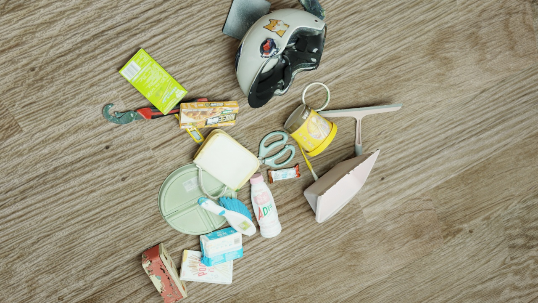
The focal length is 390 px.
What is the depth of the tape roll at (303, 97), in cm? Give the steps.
Edge pixels: (316, 81), (316, 111)
True span ≈ 8.8 cm
Span in pixels = 111 - 81 = 30 px
Distance = focal length × true span / span in pixels = 390 × 8.8 / 30 = 114.4 cm
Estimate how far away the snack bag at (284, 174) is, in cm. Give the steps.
Edge pixels: (268, 177), (299, 170)
True span ≈ 9.6 cm
Span in pixels = √((299 - 268)² + (177 - 170)²) = 32 px
Distance = focal length × true span / span in pixels = 390 × 9.6 / 32 = 117.0 cm
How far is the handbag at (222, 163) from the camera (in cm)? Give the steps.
Edge pixels: (202, 143), (251, 177)
True span ≈ 16.6 cm
Span in pixels = √((251 - 202)² + (177 - 143)²) = 60 px
Distance = focal length × true span / span in pixels = 390 × 16.6 / 60 = 107.9 cm
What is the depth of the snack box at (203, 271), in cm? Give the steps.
Edge pixels: (181, 264), (232, 270)
True span ≈ 15.8 cm
Span in pixels = √((232 - 181)² + (270 - 264)²) = 51 px
Distance = focal length × true span / span in pixels = 390 × 15.8 / 51 = 120.8 cm
